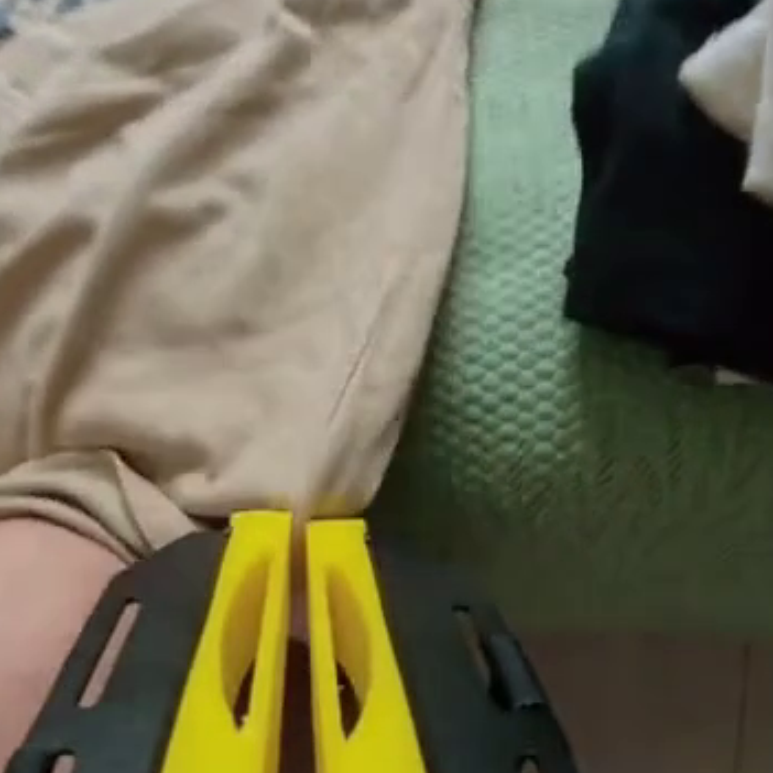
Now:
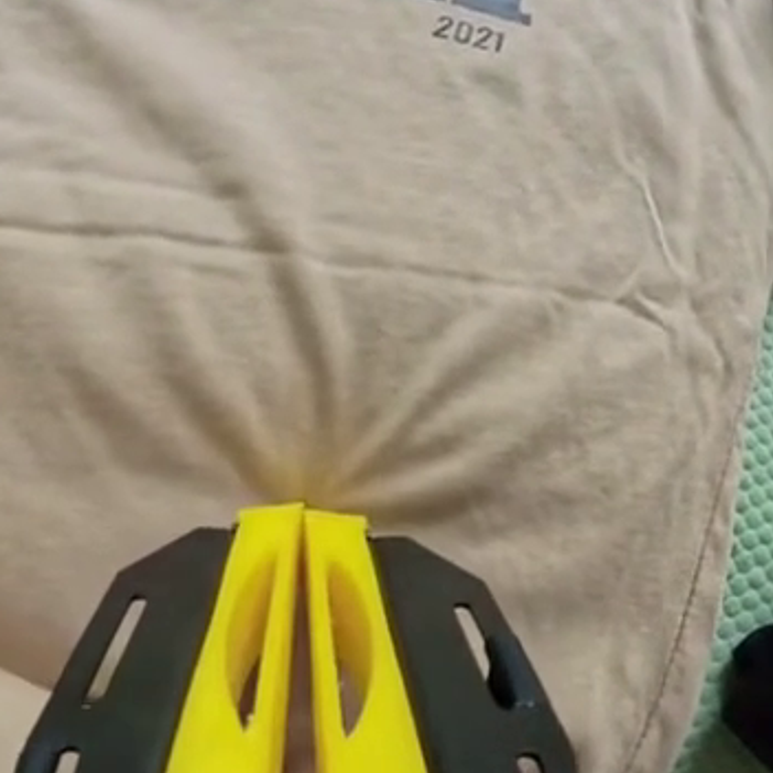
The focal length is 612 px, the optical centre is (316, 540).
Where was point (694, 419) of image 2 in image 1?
[463, 146]
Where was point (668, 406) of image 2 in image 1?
[439, 147]
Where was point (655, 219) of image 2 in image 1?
[406, 53]
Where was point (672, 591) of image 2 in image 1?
[482, 252]
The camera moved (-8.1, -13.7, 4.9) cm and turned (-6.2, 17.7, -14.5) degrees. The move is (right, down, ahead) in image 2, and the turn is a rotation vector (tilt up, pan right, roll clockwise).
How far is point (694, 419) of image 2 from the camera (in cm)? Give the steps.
In image 1: (463, 146)
Lens distortion: too large to triangulate
Estimated depth ≈ 16.7 cm
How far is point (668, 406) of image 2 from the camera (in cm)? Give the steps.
In image 1: (439, 147)
Lens distortion: too large to triangulate
Estimated depth ≈ 16.8 cm
